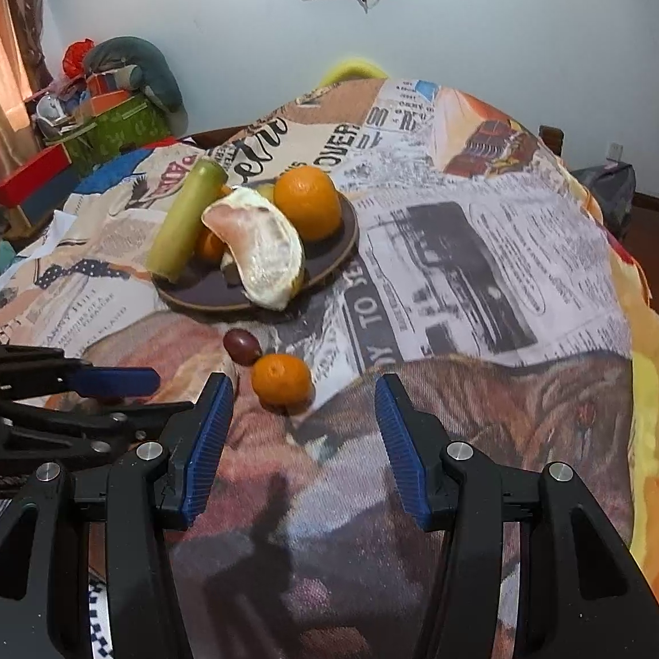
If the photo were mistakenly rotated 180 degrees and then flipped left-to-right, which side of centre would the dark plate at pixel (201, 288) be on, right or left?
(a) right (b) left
(b) left
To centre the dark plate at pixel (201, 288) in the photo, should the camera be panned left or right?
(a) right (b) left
(b) left
